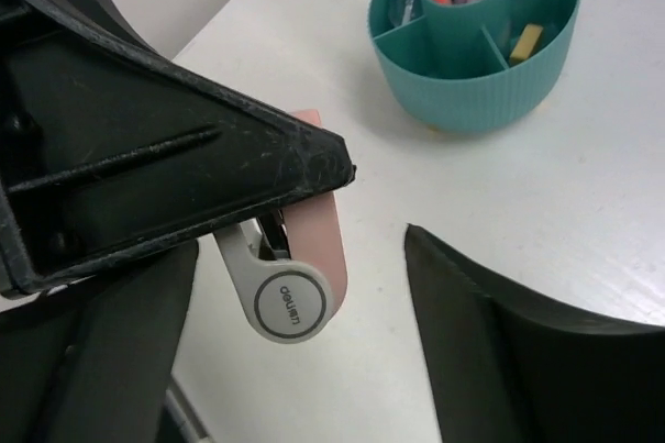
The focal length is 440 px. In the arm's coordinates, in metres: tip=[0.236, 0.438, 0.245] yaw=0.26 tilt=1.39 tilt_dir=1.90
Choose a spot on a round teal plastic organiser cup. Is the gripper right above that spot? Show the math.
Round teal plastic organiser cup: at (451, 97)
Going straight down, the gripper lands at: (300, 238)
Offset right in the image ≈ 0.059 m
Offset up in the image ≈ 0.146 m
Image right, in the arm's axes = (cos(yaw), sin(yaw)) = (cos(0.26), sin(0.26)) = (0.966, 0.257)
Image up, in the arm's axes = (-sin(yaw), cos(yaw)) = (-0.257, 0.966)
Move = offset right × image right + offset up × image up = 0.059 × (0.966, 0.257) + 0.146 × (-0.257, 0.966) = (0.019, 0.156) m
New position = tip + move = (0.236, 0.438) + (0.019, 0.156) = (0.255, 0.594) m
Length of the move = √(0.019² + 0.156²) = 0.157 m
Lined up (within 0.02 m)? 0.157 ≥ 0.02, so no
